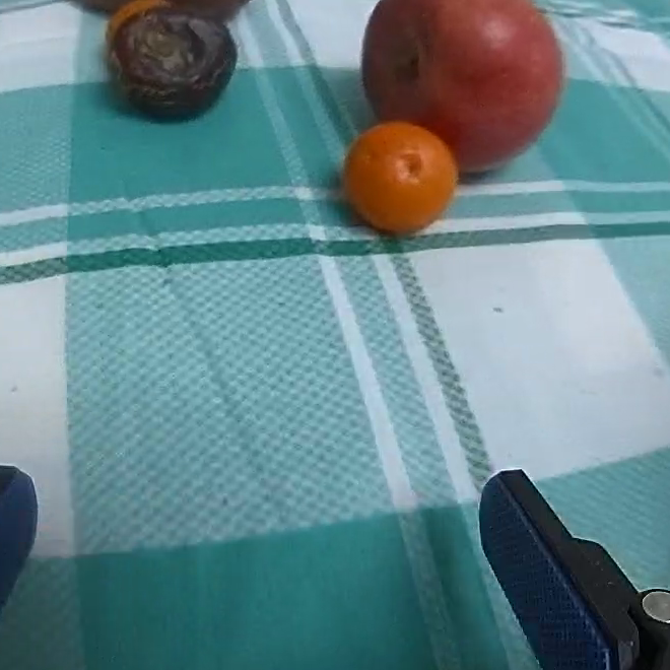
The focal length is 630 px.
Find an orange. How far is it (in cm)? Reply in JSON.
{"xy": [399, 175], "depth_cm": 17.0}
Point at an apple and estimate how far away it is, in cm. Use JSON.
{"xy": [462, 68], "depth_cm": 16.7}
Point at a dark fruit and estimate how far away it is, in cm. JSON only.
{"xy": [171, 62], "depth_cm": 20.0}
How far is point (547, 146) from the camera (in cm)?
22.2
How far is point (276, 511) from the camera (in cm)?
13.0
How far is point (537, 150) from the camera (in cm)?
22.0
